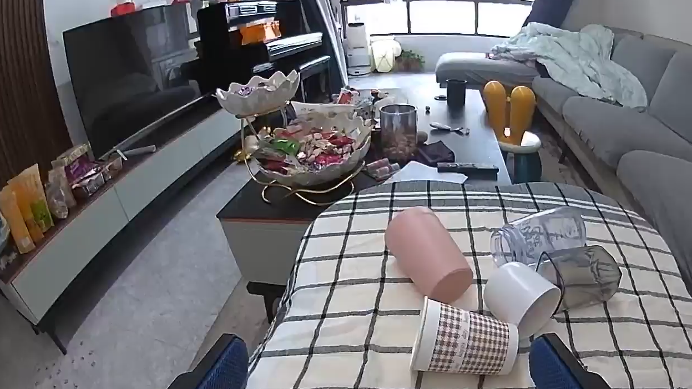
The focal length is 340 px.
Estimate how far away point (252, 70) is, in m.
2.066
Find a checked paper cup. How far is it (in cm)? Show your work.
Position in the image: (455, 339)
Edge pixels: (460, 372), (474, 312)
Size in pixels = sqrt((474 - 460)^2 + (372 - 312)^2) = 62 px
Physical size: about 5.6 cm
Distance = focal length * physical size / size in pixels = 340 * 5.6 / 62 = 30.7 cm
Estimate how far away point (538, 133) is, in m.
2.156
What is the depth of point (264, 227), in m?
0.735
